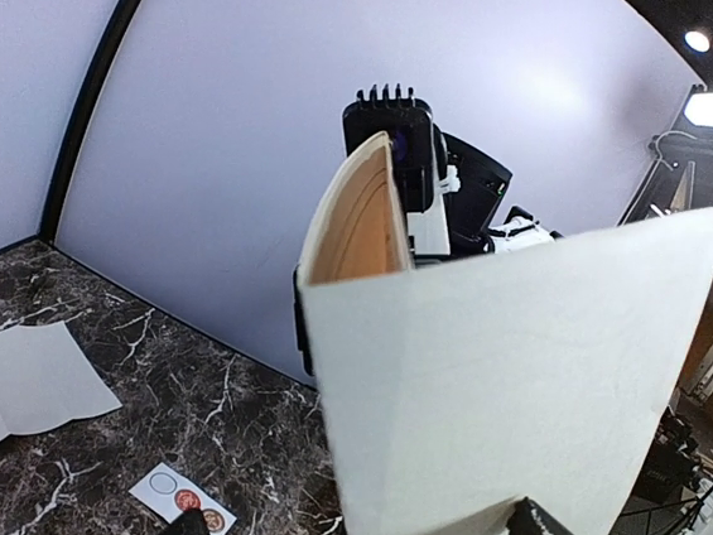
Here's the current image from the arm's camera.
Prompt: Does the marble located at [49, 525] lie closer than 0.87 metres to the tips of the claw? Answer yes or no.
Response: Yes.

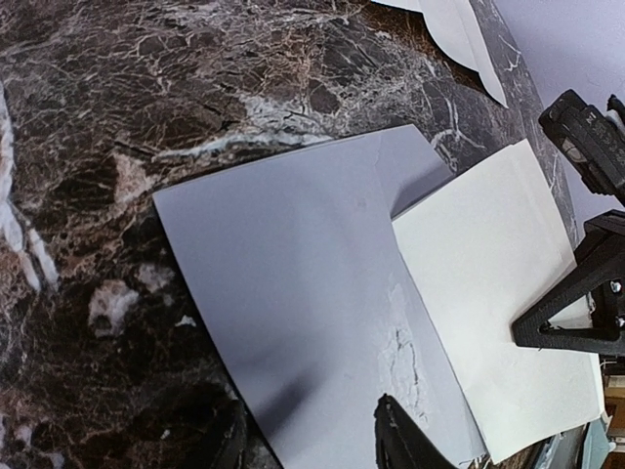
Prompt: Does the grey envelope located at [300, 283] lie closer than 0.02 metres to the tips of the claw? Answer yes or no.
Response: No.

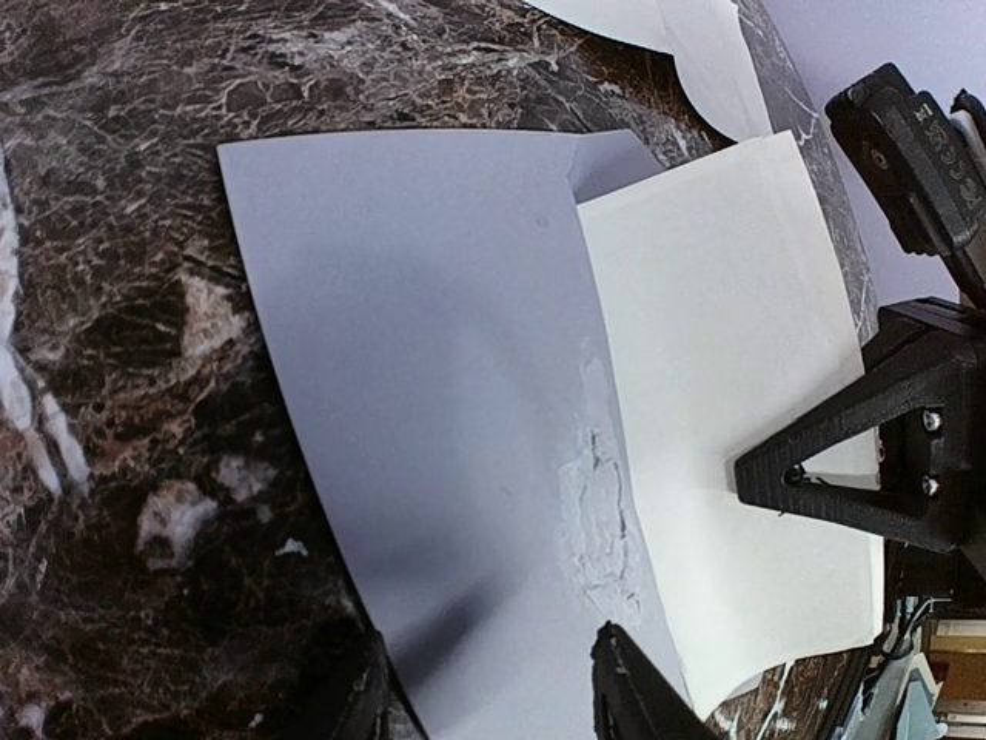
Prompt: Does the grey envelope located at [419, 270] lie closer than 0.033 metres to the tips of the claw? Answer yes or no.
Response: No.

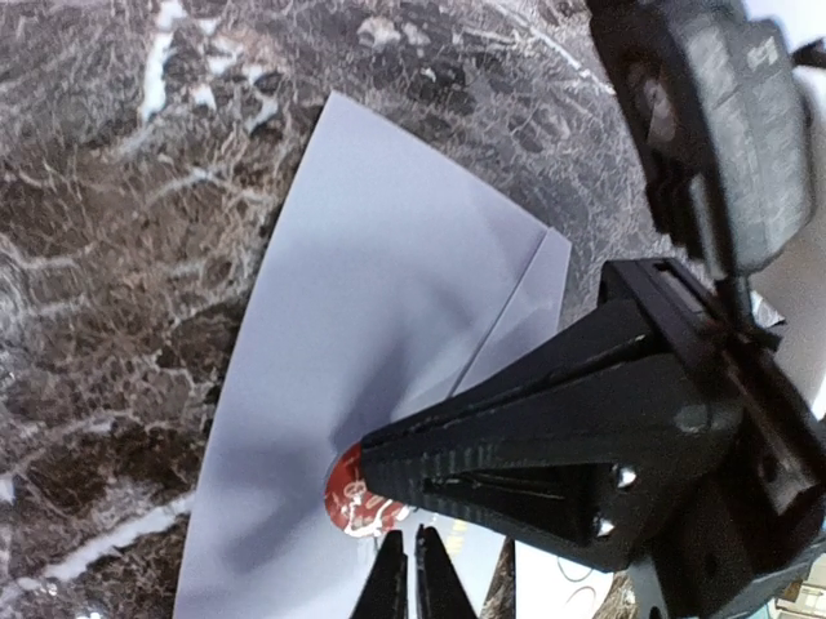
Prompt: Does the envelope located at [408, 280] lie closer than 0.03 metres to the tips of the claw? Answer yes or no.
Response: No.

